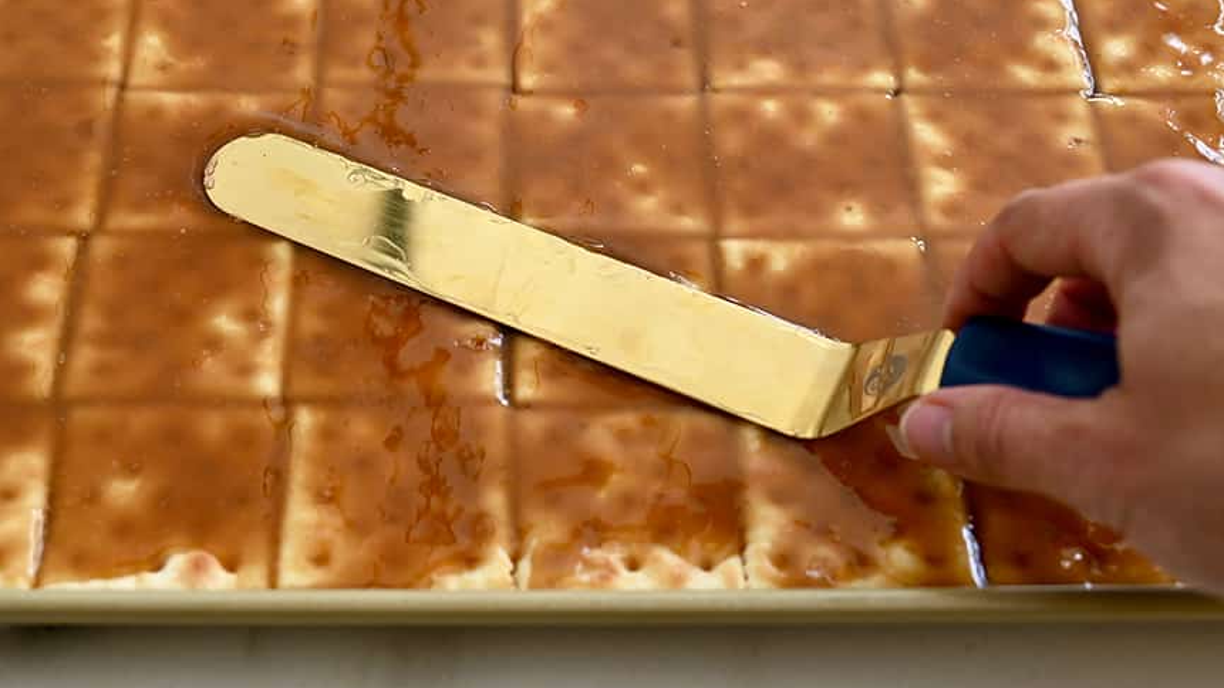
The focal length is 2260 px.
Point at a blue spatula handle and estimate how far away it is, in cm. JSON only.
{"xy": [1032, 357], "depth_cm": 49.0}
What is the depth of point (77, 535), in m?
0.519
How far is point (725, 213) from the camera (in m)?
0.576
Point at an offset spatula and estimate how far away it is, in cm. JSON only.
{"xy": [627, 299], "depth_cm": 55.1}
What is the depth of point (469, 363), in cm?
54.8
